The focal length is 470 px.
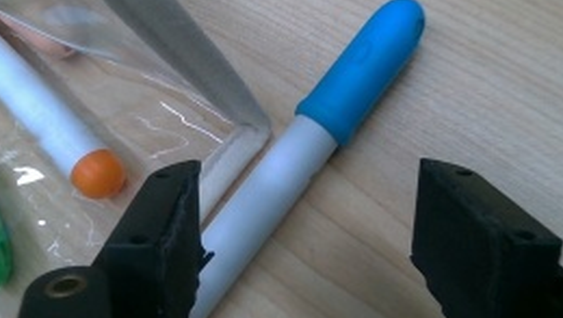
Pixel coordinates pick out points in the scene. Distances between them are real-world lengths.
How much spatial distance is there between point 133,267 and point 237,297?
0.224 ft

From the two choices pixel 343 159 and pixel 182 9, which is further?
pixel 343 159

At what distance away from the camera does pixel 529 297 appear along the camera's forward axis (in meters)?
0.070

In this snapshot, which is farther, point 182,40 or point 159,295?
point 182,40

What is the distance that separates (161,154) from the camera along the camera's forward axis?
147mm

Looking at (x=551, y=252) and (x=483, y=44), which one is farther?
(x=483, y=44)

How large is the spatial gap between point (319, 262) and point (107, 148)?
7.1 centimetres

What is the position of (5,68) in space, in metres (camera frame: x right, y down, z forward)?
(-0.090, -0.030, 0.150)

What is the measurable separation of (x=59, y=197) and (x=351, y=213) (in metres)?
0.092

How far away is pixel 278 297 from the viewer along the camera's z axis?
12.8 cm

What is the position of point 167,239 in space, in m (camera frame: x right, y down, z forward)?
(-0.017, 0.012, 0.069)

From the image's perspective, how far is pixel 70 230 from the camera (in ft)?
0.473

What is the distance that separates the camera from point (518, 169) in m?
0.129

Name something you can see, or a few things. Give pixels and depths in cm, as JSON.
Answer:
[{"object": "blue-capped marker", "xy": [319, 146], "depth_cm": 12.6}, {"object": "orange marker", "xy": [16, 81], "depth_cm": 14.8}]

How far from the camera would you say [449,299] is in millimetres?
84

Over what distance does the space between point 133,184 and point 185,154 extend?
0.062ft

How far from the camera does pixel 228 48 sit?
15.6 centimetres

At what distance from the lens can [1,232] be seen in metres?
0.140
